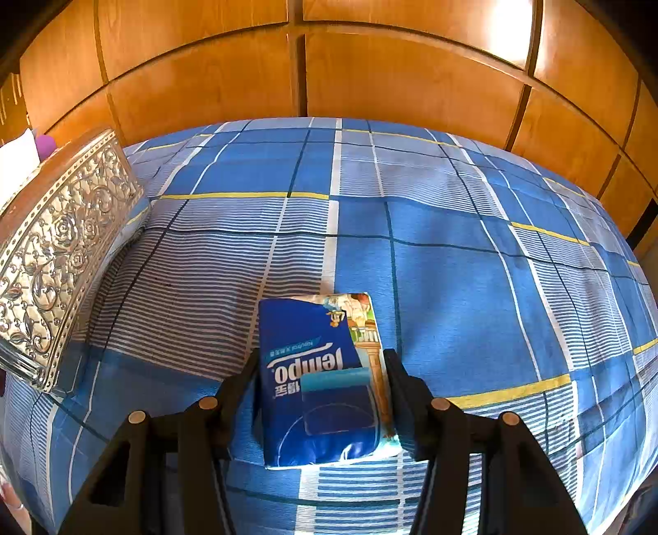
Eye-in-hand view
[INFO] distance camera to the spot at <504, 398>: 103 millimetres
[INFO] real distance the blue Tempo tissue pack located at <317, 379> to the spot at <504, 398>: 108 millimetres
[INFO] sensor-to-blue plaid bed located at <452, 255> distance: 164 millimetres
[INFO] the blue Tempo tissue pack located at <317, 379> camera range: 89 millimetres
